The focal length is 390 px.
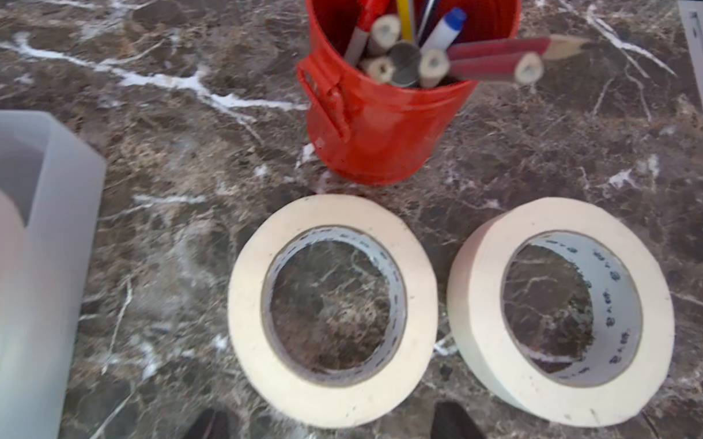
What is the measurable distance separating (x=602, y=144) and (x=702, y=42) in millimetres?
162

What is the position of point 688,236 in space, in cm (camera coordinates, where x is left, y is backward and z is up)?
(-23.3, -28.8, -1.1)

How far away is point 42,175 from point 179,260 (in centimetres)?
8.6

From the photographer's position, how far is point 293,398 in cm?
20.1

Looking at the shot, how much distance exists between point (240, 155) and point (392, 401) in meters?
0.173

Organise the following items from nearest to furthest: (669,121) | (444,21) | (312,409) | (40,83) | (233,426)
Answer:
(444,21) < (312,409) < (233,426) < (40,83) < (669,121)

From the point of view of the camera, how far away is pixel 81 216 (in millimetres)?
223

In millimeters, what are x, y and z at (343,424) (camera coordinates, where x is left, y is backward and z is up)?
(5, -201, -98)

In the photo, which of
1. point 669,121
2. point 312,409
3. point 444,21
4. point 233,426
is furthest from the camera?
point 669,121

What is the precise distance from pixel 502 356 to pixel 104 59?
1.047ft

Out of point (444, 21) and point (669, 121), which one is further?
point (669, 121)

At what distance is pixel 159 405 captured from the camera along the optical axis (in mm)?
223

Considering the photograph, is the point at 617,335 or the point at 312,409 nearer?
the point at 312,409

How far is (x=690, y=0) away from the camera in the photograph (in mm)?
371

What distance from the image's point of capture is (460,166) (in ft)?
0.919

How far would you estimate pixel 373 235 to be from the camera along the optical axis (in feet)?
0.735

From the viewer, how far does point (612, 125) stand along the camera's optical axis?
302mm

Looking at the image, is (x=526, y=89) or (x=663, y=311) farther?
(x=526, y=89)

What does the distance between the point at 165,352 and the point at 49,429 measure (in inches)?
2.69

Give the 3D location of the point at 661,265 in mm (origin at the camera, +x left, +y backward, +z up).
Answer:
(-209, -281, -29)

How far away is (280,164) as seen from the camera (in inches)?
10.42

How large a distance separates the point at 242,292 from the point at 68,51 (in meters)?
0.219

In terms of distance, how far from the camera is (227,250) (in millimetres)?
248
